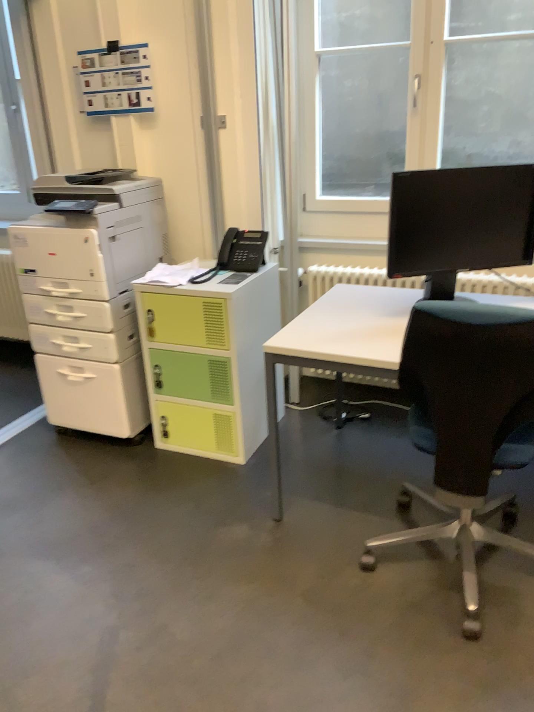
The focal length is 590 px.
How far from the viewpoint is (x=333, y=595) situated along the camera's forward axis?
191 centimetres

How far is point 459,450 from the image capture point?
1718mm

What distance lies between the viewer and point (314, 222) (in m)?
3.24

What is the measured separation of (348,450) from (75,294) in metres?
1.41

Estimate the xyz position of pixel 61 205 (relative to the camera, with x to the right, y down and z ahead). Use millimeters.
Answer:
(-863, -601, 2500)

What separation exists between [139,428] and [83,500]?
1.72 feet

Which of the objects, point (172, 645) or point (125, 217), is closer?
point (172, 645)

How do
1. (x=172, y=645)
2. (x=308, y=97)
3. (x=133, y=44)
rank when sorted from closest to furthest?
(x=172, y=645), (x=133, y=44), (x=308, y=97)

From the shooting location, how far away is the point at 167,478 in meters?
2.58

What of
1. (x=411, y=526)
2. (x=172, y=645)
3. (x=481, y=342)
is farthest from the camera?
(x=411, y=526)

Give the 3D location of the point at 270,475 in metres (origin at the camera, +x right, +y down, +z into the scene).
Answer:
(0.02, 0.55, 2.58)

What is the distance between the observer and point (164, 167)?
115 inches

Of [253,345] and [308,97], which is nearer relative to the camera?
[253,345]

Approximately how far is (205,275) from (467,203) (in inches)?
44.7

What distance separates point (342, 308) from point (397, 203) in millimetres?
460

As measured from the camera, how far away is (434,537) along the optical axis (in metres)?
2.03

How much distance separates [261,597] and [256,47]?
2.36 meters

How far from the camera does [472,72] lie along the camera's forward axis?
14.1 feet

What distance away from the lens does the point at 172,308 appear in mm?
2523

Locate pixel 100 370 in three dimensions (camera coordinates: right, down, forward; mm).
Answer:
(-760, 100, 2719)

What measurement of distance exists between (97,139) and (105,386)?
1307 mm

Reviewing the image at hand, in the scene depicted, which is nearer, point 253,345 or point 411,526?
point 411,526

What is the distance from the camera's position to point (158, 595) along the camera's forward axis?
1.94 meters
